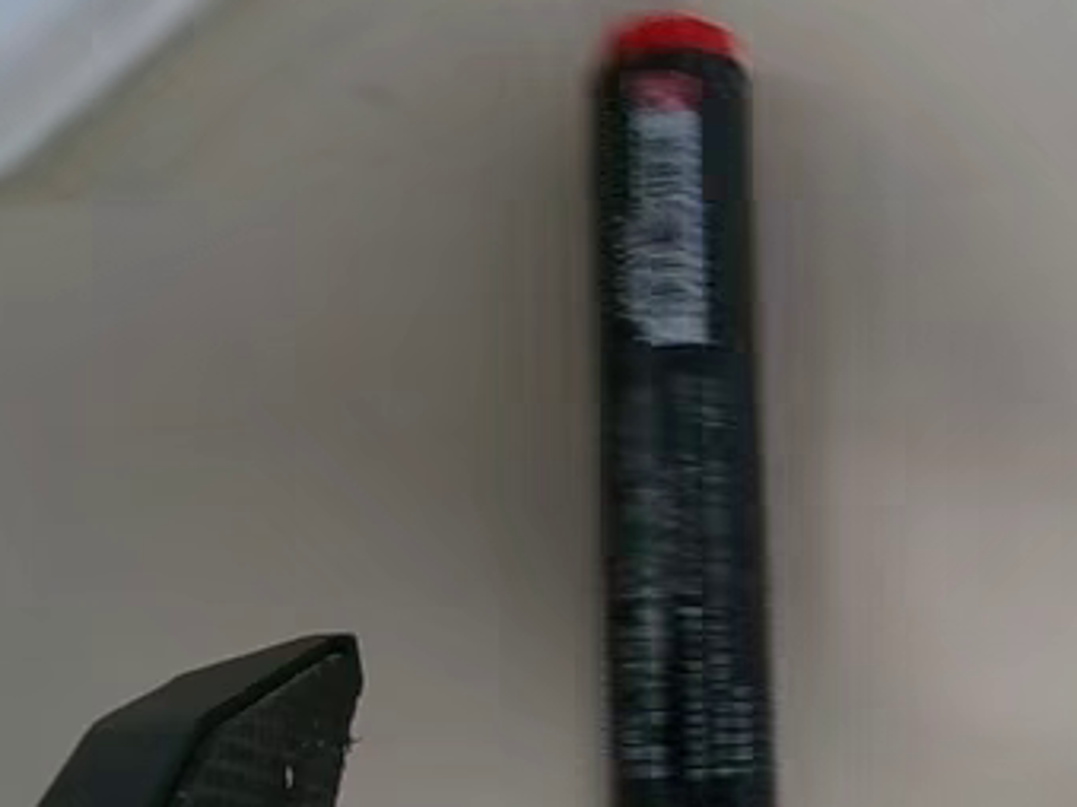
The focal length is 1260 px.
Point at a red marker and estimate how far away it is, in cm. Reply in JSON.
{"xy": [684, 586], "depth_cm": 13.6}
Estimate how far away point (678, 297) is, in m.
0.14
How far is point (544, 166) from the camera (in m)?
0.15
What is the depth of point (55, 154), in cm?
14.5
